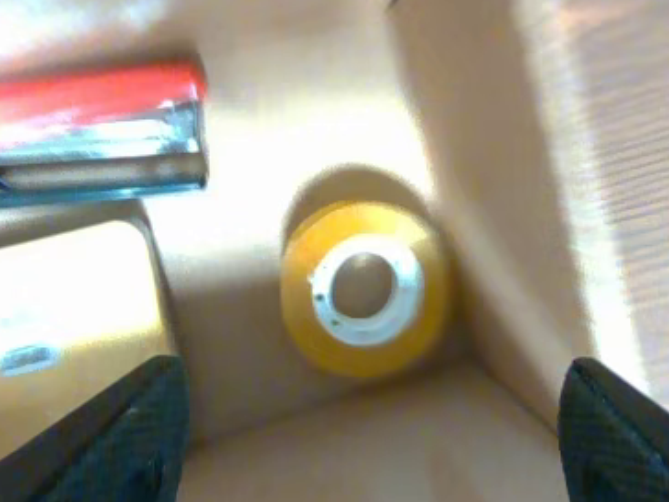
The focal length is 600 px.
[INFO] fingertip plane to the yellow roll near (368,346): 7.8 centimeters
